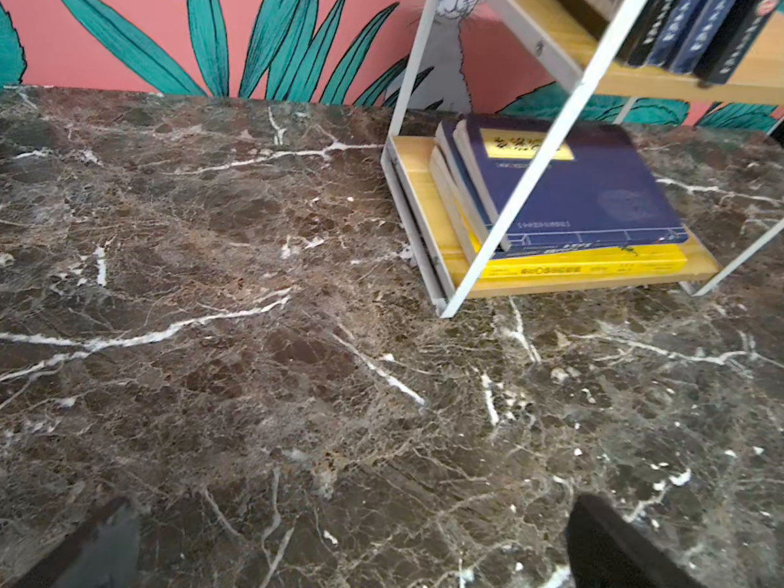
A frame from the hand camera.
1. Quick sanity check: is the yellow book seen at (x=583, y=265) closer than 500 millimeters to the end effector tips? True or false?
True
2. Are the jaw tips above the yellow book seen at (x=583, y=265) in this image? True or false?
False
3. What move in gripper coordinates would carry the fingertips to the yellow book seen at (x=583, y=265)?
206 millimeters right / 80 millimeters down / 275 millimeters forward
